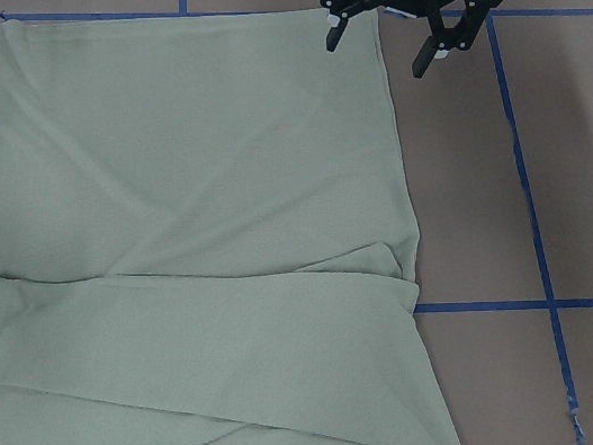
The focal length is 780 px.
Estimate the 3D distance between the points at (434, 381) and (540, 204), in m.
0.267
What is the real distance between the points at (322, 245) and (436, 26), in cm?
27.7
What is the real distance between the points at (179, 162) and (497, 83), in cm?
41.4
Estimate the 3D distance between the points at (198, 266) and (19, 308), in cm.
19.3
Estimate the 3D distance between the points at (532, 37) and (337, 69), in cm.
26.9
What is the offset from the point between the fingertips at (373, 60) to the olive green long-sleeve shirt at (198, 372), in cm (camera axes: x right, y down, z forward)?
-17.3, 31.4, 3.6
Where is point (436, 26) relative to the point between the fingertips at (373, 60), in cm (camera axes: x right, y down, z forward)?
4.9, -2.1, -5.2
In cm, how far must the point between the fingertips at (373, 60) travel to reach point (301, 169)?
18.6
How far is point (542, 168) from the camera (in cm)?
92.7
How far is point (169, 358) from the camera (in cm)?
80.7
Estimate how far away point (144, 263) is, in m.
0.842
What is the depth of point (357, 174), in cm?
90.9
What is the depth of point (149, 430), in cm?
78.1
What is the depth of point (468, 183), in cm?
91.8
